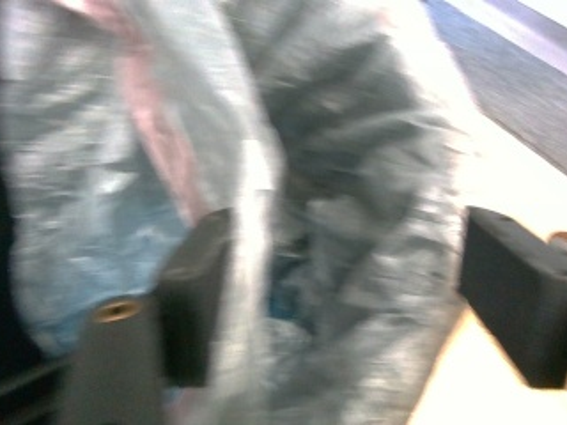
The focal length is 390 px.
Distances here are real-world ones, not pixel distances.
1. how far apart pixel (548, 96) and pixel (504, 392)
Roughly is fine.
About 143 cm.
2. What distance is pixel (504, 392) from the camera at? Roughly is fine.
About 32 cm.
3. I want to know how far pixel (548, 96) is from the camera. Roughly is fine.
About 135 cm.
4. farther from camera: pixel (449, 408) or pixel (560, 309)?
Pixel (449, 408).
5. Pixel (502, 266) — depth? Roughly is fine.
About 8 cm.
6. Less than 17 cm between the lens and pixel (493, 360)? (yes/no)
No.
7. Distance of pixel (449, 408) relative to pixel (502, 266)? Roughly is fine.
About 30 cm.
8. How far off is pixel (473, 66) from pixel (560, 309)? Roughly is fine.
About 165 cm.
